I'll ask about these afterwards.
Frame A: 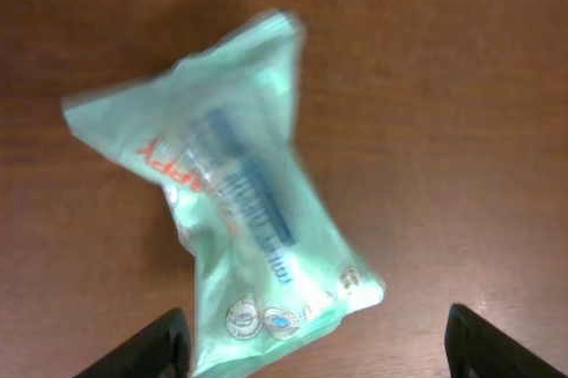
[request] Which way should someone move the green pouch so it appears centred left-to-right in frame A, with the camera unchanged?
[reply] right
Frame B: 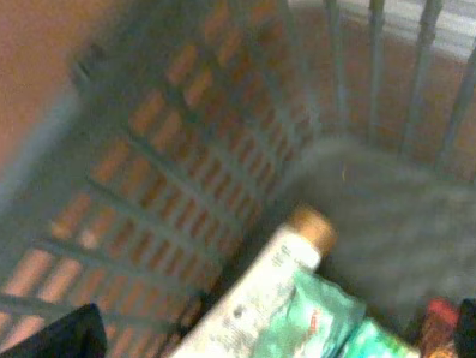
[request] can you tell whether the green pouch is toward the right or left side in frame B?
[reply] right
